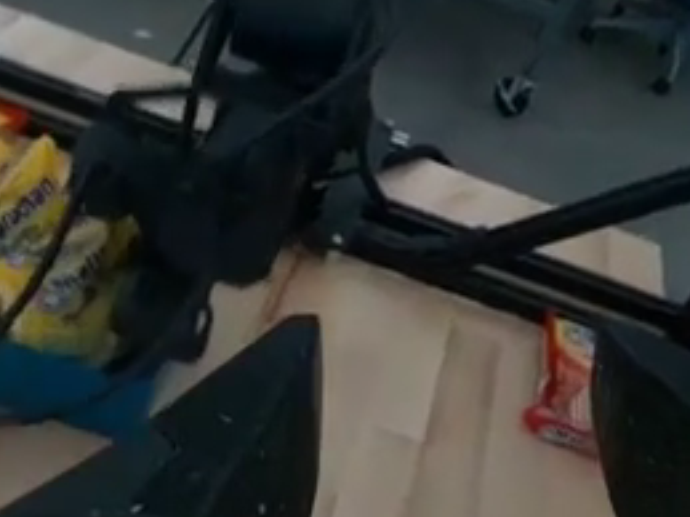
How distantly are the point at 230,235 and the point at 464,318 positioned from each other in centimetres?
34.4

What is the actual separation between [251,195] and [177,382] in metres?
0.232

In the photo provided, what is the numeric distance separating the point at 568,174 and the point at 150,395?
2.281 metres

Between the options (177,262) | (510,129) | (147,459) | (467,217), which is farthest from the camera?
(510,129)

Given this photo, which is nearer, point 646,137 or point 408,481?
point 408,481

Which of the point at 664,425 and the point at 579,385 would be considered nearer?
the point at 664,425

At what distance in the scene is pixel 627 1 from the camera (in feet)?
11.693

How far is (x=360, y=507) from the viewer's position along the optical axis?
1.853ft

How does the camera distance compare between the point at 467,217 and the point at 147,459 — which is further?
the point at 467,217

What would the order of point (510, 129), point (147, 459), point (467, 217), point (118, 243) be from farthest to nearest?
1. point (510, 129)
2. point (467, 217)
3. point (118, 243)
4. point (147, 459)

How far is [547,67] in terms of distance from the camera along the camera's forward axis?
3.168 meters

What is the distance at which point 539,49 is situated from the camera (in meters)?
2.957

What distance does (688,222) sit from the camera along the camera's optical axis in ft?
8.028

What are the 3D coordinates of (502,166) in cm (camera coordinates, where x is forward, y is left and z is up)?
(258.9, -47.8, 28.1)

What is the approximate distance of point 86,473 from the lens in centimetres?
6.9

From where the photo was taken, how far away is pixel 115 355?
0.511 m

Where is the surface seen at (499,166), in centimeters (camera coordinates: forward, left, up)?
(258.5, -46.9, 28.0)

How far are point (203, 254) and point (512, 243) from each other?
1.139 feet

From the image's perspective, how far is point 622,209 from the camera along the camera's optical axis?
2.135ft

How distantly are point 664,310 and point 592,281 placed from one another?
6.8cm

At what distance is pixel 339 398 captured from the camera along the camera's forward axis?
2.065 feet

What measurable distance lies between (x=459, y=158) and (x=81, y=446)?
212.3 centimetres

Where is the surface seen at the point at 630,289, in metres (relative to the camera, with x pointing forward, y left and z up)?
(0.771, -0.259, -0.027)
